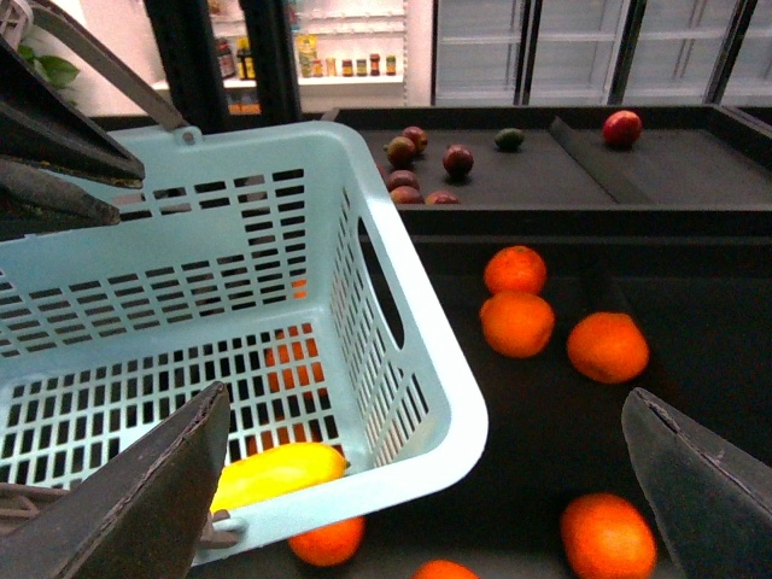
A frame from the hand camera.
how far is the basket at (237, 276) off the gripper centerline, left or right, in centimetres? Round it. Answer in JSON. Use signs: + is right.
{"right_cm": -14}
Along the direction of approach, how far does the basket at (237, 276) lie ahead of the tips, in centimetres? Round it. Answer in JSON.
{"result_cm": 30}
